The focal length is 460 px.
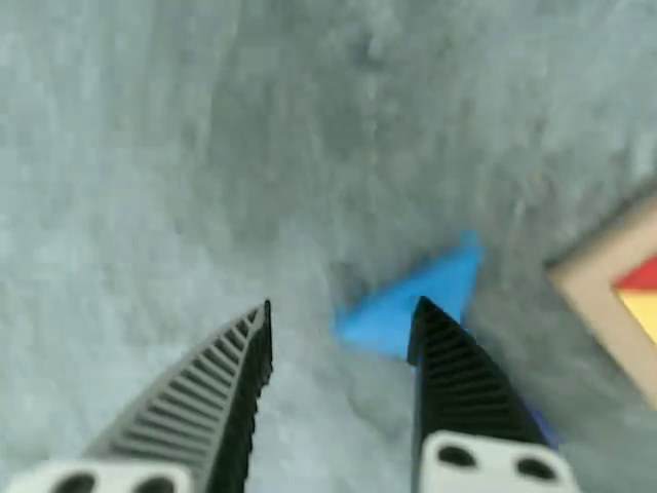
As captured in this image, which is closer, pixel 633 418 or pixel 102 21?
pixel 102 21

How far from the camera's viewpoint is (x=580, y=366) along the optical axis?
0.474 feet

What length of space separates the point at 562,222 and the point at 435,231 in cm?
3.6

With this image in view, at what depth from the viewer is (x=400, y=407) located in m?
0.150

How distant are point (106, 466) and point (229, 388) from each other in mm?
26

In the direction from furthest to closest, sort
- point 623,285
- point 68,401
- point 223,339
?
point 68,401
point 623,285
point 223,339

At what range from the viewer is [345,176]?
5.18 inches

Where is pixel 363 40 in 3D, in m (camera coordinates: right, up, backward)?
(0.010, 0.054, -0.122)

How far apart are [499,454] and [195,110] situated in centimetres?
11.0

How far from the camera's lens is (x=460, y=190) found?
0.131m

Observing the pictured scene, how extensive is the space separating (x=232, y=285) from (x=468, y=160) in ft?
0.256

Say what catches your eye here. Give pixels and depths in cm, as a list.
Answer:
- blue triangle (410, 300): 13.1 cm

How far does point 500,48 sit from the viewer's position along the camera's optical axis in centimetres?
12.1

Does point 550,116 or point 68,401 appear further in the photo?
point 68,401

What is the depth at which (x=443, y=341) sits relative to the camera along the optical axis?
0.353ft

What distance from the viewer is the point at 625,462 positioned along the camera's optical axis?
153 mm

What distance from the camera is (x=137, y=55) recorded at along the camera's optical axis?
4.95 inches

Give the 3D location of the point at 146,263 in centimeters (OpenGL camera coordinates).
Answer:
(-5.5, -0.4, -14.2)
